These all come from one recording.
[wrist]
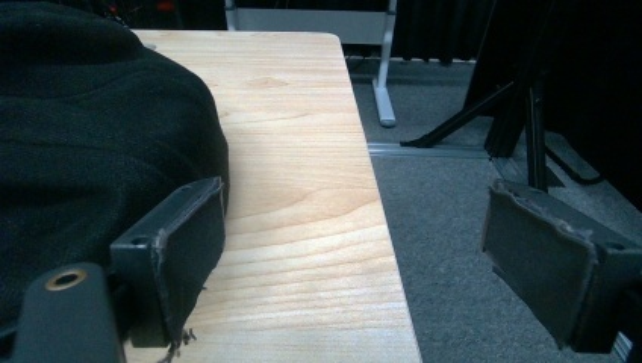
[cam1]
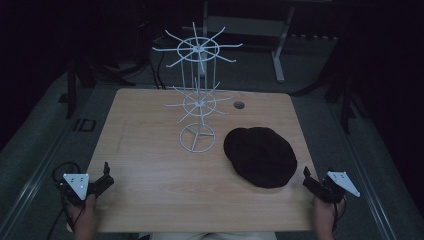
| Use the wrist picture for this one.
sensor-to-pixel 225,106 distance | 27.9 centimetres |
